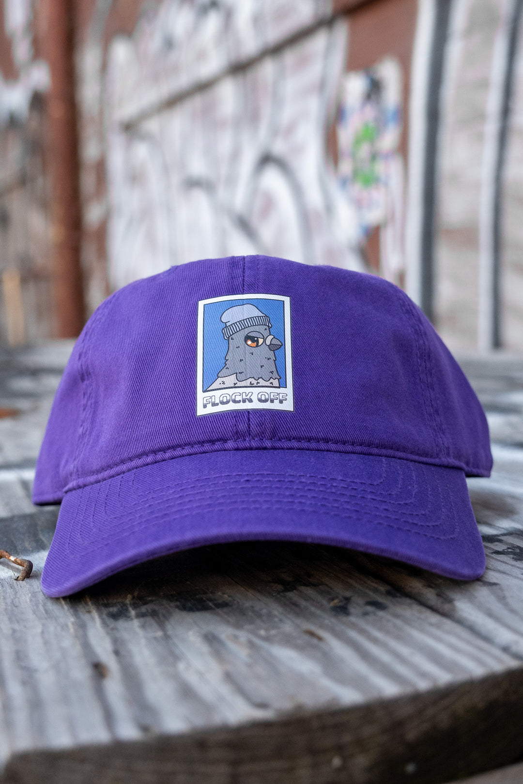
Say the depth of the cap crown. I need it in cm.
About 45.1 cm from the camera.

depth of the purple baseball cap at (259, 422)
I need it in cm.
Roughly 43.6 cm from the viewpoint.

Say how far the cap crown at (331, 369) is from the vinyl print patch at (244, 354). I need it in cm.
Roughly 3.6 cm in a straight line.

Determine whether the cap brim is located at a distance greater than 70 cm from the camera.
No

Are the camera and the vinyl print patch at (244, 354) separated by more than 100 cm?
No

does the spot at (350, 613) exceed 50 cm in distance from the camera
No

